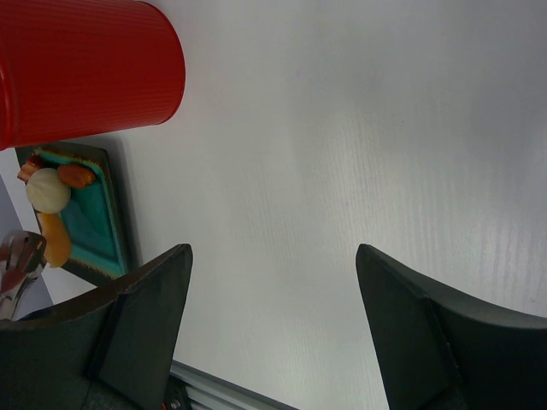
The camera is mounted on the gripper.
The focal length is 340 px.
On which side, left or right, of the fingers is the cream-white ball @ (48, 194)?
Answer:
Left.
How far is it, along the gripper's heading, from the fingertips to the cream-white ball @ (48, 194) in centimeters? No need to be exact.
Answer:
20 cm.
